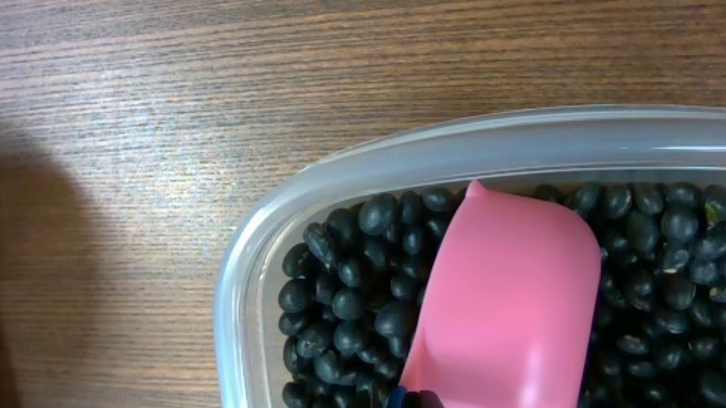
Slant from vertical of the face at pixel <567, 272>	51°
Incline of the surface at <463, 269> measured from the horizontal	29°
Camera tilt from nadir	16°
